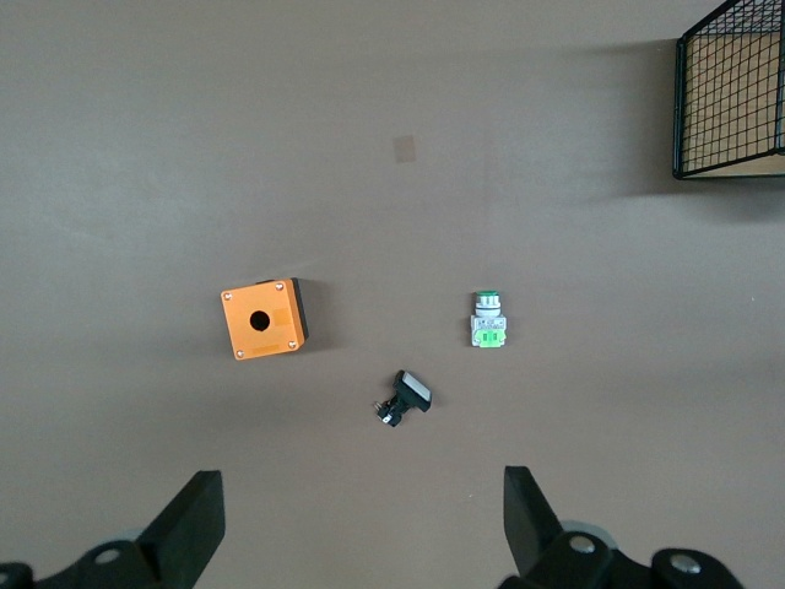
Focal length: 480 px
Depth of the green-capped switch at (488, 324) from the viewer? Roughly is fine.
547 millimeters
Depth of the orange box at (265, 318) from the viewer? Roughly is fine.
517 millimeters
how wide is the green-capped switch at (488, 324), more than 20 millimeters? (yes/no)
Yes
Longest side of the green-capped switch at (488, 324) — how long? Roughly is fine.
64 millimeters
The orange box at (265, 318) less wide than 30 millimeters? (yes/no)
No
Give an estimate of the distance between the orange box at (265, 318) and the green-capped switch at (488, 324). Roughly is fine.
250 millimeters
